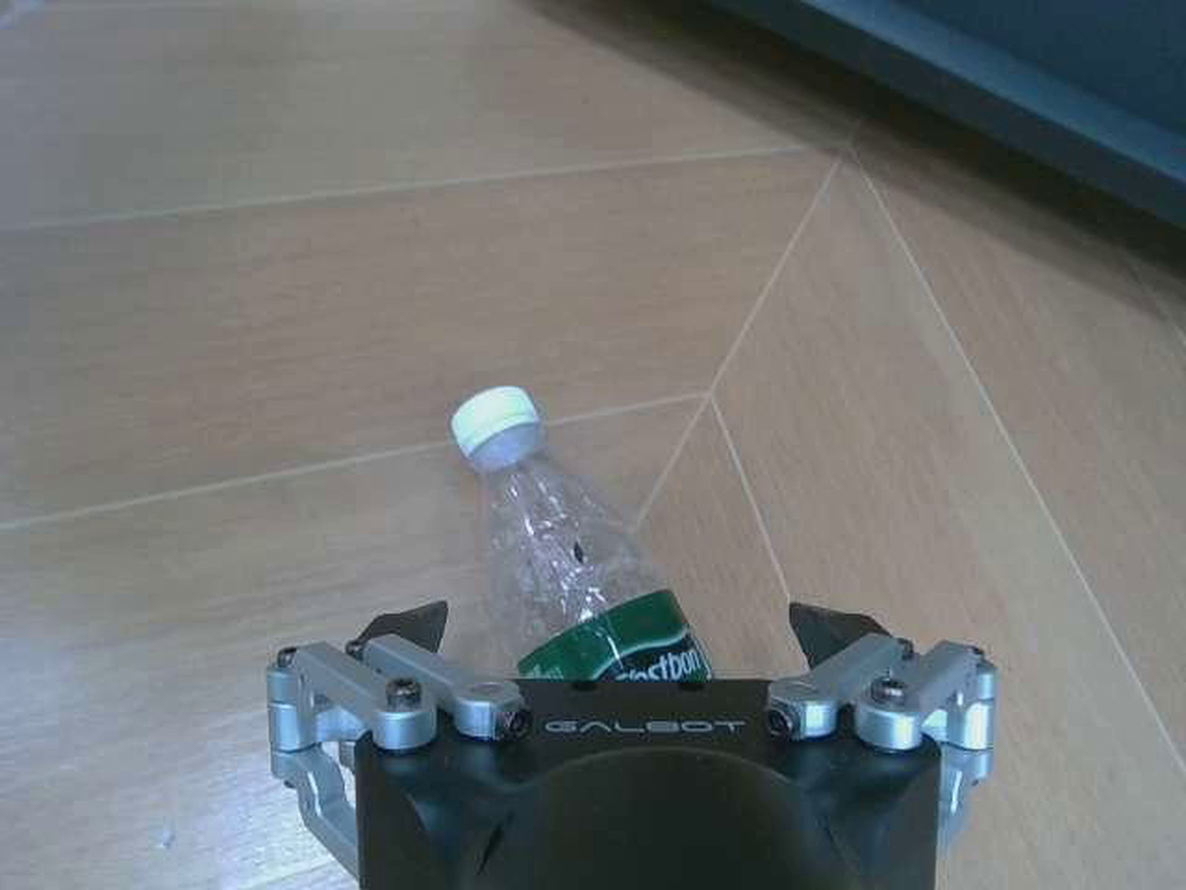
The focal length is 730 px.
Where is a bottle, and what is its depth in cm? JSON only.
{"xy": [582, 607], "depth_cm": 23.2}
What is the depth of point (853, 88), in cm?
44.6
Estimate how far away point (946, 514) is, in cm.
33.1
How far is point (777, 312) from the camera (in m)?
0.365
